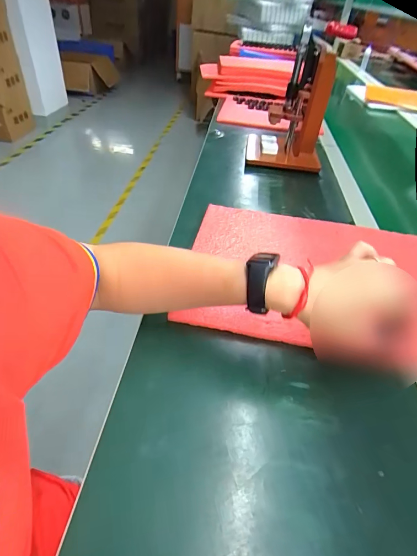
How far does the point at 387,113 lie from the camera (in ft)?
3.850

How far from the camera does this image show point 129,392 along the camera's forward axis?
30.6 cm

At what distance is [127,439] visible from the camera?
274 mm

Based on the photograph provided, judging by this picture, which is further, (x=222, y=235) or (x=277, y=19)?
(x=277, y=19)

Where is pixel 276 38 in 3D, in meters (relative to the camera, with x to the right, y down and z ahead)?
(0.466, -1.655, 2.241)

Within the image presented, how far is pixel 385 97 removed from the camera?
1425mm

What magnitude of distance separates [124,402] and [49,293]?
128 millimetres

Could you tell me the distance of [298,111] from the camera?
0.685 metres

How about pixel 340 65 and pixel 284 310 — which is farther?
pixel 340 65

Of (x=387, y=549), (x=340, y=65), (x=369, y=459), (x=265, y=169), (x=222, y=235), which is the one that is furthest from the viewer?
(x=340, y=65)

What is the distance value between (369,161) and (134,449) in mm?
1142

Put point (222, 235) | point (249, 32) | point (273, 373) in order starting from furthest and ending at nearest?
1. point (249, 32)
2. point (222, 235)
3. point (273, 373)

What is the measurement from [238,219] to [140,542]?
415 mm

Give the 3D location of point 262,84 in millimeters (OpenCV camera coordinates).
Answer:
(191, -689, 1153)

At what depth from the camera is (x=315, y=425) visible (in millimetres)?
298

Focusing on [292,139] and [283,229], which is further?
[292,139]

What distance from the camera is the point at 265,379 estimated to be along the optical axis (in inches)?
12.84

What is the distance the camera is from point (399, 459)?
277 mm

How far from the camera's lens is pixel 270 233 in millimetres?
503

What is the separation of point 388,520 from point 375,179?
1.026 metres

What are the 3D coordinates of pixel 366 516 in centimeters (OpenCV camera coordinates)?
(12.1, 18.2, 24.8)

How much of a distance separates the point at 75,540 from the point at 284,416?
7.37 inches

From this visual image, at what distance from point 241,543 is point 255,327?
7.52 inches
